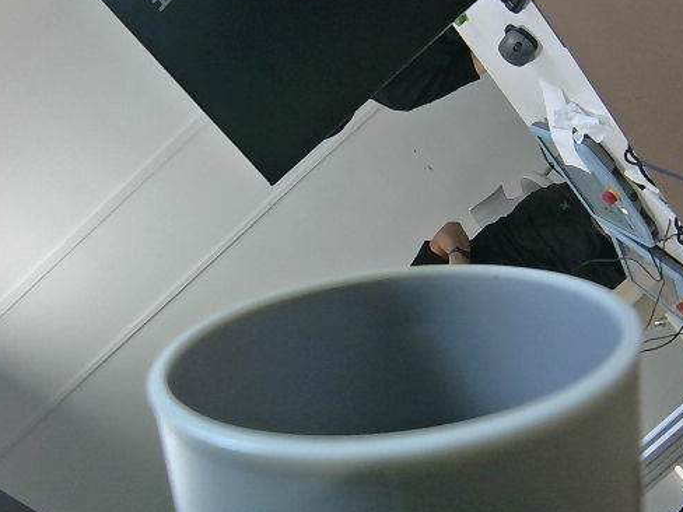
1. Please identify which of the surface at <487, 9> and the surface at <531, 206> is nearest the camera.
the surface at <487, 9>
2. What's the camera's distance to the surface at <438, 491>?
0.085 m
3. Estimate how far the surface at <487, 9> lies from the surface at <658, 90> in the physical scene.
0.584 m
4. Determine whether the surface at <147, 137> is positioned farther from the camera than the surface at <559, 14>. Write 1 for yes and 0 for no.
1
5. is the surface at <658, 90> closer than 0.95 m to the camera
Write 1 for yes and 0 for no.
1
6. Could you work out the distance between the surface at <147, 137> and the surface at <545, 7>?
2.124 m
7. Quick check: how far is the surface at <559, 14> from the surface at <438, 491>?
0.681 m
